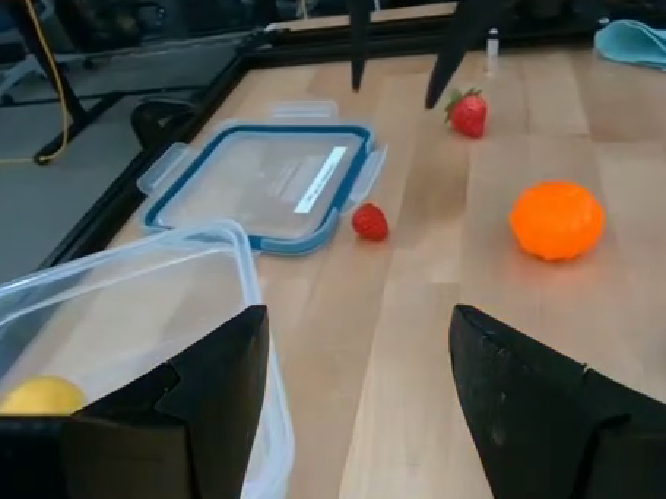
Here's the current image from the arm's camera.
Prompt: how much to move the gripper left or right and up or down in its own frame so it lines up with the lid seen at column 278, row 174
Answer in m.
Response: To line the gripper up with the lid seen at column 278, row 174 in its own frame, it should move 0.048 m left and 0.028 m down.

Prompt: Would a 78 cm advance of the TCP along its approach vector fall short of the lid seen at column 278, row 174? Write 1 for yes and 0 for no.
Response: 0

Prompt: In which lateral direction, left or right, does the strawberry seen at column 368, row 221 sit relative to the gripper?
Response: Right, that's it.

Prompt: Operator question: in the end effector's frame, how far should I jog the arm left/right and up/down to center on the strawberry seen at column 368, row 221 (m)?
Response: The gripper should go 0.023 m right and 0.042 m down.

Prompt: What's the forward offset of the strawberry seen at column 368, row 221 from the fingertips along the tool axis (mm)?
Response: Something like 223 mm.

